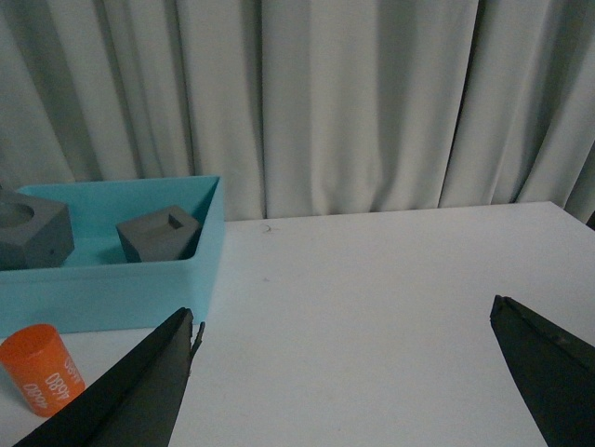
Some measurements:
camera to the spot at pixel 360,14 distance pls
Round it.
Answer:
20 inches.
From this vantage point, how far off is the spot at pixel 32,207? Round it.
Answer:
20 inches.
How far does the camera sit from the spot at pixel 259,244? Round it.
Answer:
24 inches.
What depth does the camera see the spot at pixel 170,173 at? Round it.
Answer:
24 inches.
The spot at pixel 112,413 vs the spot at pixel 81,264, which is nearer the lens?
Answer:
The spot at pixel 112,413.
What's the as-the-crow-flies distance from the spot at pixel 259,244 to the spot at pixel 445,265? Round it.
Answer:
11 inches.
